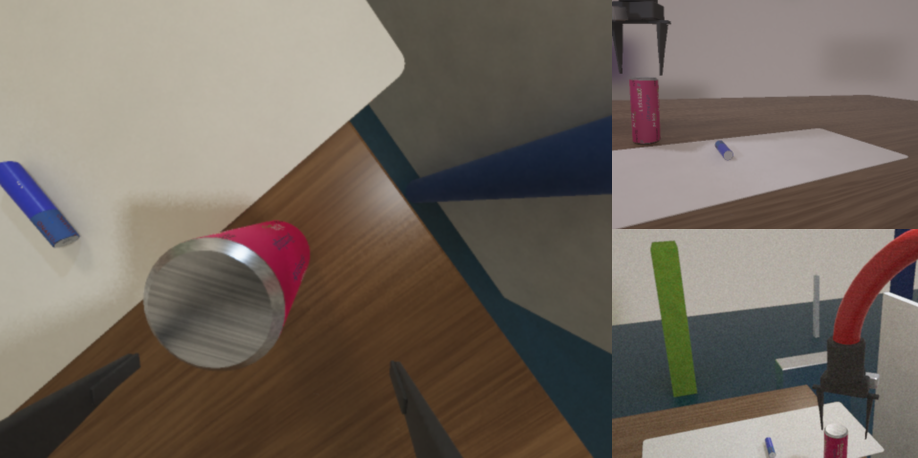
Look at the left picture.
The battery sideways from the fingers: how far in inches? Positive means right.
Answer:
-7.7
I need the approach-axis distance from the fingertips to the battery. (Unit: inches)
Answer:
4.7
